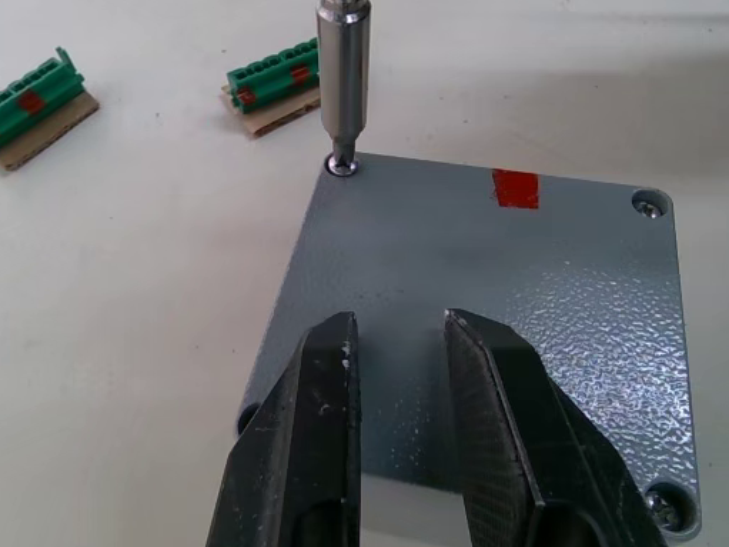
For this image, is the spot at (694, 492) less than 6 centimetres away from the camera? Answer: no
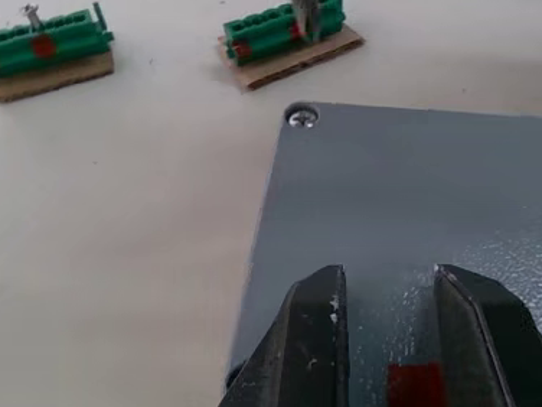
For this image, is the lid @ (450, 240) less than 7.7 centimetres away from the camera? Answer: no
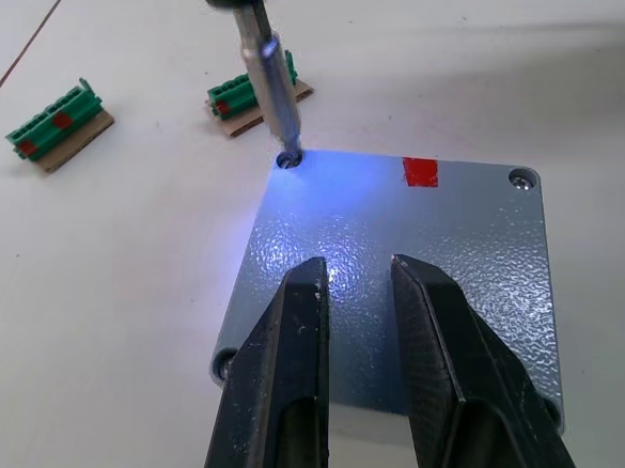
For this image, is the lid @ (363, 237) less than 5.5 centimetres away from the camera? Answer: no
